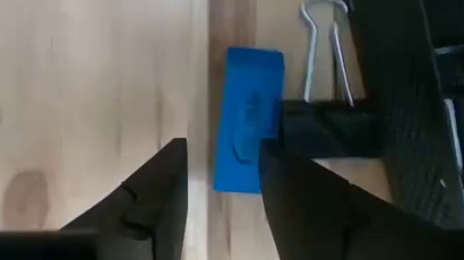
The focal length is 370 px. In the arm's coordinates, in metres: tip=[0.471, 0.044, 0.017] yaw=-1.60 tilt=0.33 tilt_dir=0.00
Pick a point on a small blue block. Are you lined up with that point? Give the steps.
Small blue block: at (246, 118)
Where the gripper would land: (224, 143)
Gap right in the picture ≈ 0.007 m
Gap up in the picture ≈ 0.009 m
Picture right, in the arm's axes = (cos(yaw), sin(yaw)) = (cos(-1.60), sin(-1.60)) = (-0.029, -1.000)
Picture up, in the arm's axes = (-sin(yaw), cos(yaw)) = (1.000, -0.029)
Move = gap right × picture right + gap up × picture up = 0.007 × (-0.029, -1.000) + 0.009 × (1.000, -0.029) = (0.009, -0.007) m
New position = tip + move = (0.471, 0.044) + (0.009, -0.007) = (0.480, 0.037) m
Length of the move = √(0.009² + (-0.007)²) = 0.011 m
Lined up (within 0.02 m)? 0.011 < 0.02, so yes
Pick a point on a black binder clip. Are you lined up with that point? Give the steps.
Black binder clip: at (323, 127)
Where the gripper would land: (224, 143)
Gap right in the picture ≈ 0.032 m
Gap up in the picture ≈ 0.006 m
Picture right, in the arm's axes = (cos(yaw), sin(yaw)) = (cos(-1.60), sin(-1.60)) = (-0.029, -1.000)
Picture up, in the arm's axes = (-sin(yaw), cos(yaw)) = (1.000, -0.029)
Move = gap right × picture right + gap up × picture up = 0.032 × (-0.029, -1.000) + 0.006 × (1.000, -0.029) = (0.005, -0.032) m
New position = tip + move = (0.471, 0.044) + (0.005, -0.032) = (0.476, 0.012) m
Length of the move = √(0.005² + (-0.032)²) = 0.032 m
Lined up (within 0.02 m)? 0.032 ≥ 0.02, so no
